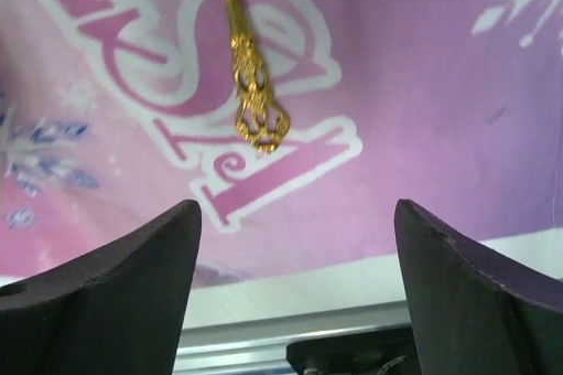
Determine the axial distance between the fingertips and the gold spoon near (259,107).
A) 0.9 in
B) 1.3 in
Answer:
B
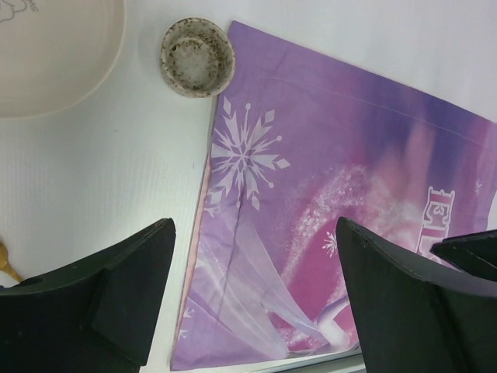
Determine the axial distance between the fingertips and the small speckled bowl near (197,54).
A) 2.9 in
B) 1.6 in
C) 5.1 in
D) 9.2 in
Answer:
D
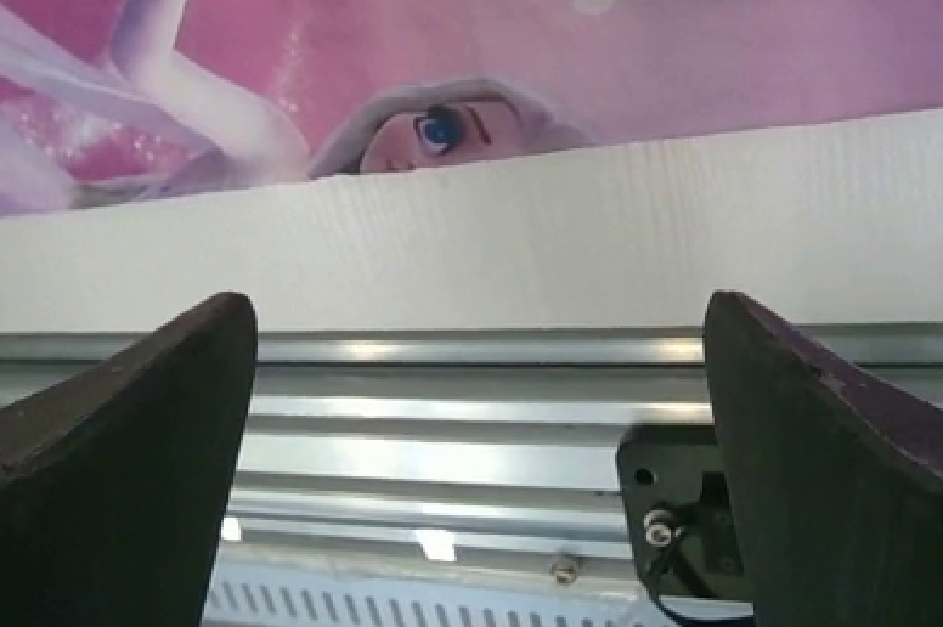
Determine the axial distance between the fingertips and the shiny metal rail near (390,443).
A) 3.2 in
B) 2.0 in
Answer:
A
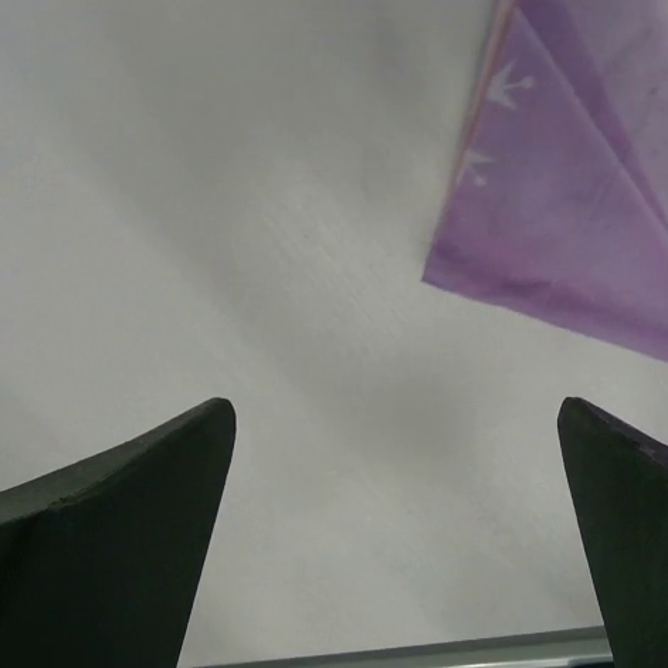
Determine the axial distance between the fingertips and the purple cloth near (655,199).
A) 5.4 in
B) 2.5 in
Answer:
B
